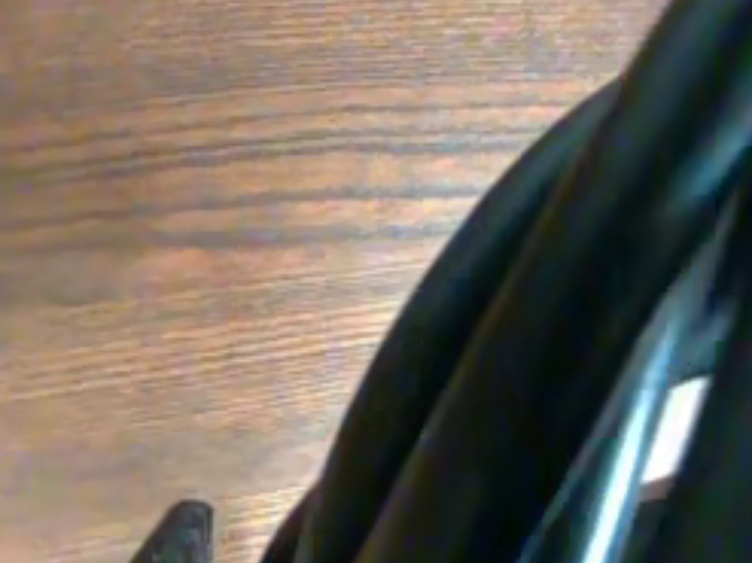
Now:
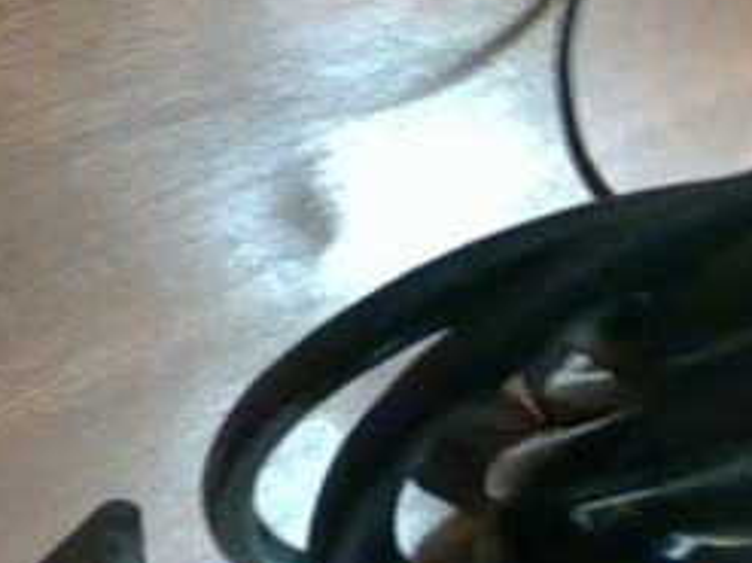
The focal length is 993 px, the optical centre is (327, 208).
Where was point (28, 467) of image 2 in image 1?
out of view
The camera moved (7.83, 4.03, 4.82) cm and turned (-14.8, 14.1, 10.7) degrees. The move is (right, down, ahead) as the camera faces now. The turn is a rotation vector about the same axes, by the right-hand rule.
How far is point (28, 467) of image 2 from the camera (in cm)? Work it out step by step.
In image 1: out of view, so can't triangulate
Estimated depth ≈ 27.2 cm
